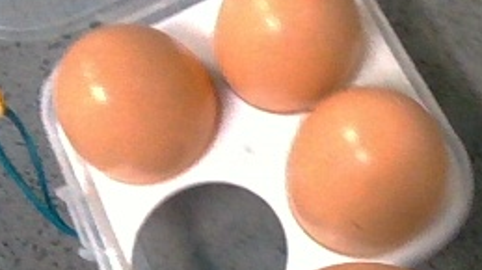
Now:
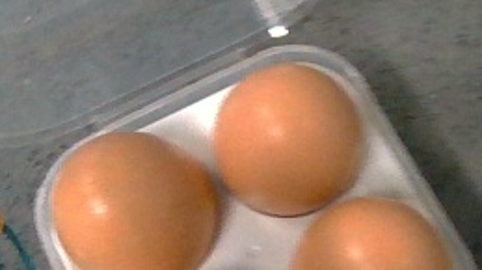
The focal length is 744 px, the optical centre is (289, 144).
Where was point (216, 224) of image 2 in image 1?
[216, 119]
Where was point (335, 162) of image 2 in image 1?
[333, 56]
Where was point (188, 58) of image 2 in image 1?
out of view
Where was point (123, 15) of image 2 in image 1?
out of view
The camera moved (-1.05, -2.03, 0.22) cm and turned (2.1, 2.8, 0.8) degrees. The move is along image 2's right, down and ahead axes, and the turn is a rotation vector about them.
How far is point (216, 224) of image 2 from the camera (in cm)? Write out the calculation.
In image 1: (216, 119)
Lens distortion: small
Without the rotation = (216, 119) rotated by (-2.1, -2.8, -0.8) degrees = (179, 147)
Shift in y = 147 - 224 = -77 px
Pixels from centre = 147 - 144 = 3 px
Depth = (focal length × move down - pixels from centre × move ahead) / shift = (744 × (-2.03) - 3 × 0.22) / (-77) = (-1510.32 - 0.66) / (-77) = -1510.98 / (-77) = 19.6 cm
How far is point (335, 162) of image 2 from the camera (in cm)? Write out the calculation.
In image 1: (333, 56)
Lens distortion: small
Without the rotation = (333, 56) rotated by (-2.1, -2.8, -0.8) degrees = (295, 83)
Shift in y = 83 - 162 = -79 px
Pixels from centre = 83 - 144 = -61 px
Depth = (focal length × move down - pixels from centre × move ahead) / shift = (744 × (-2.03) - (-61) × 0.22) / (-79) = (-1510.32 - (-13.42)) / (-79) = -1496.9 / (-79) = 18.9 cm
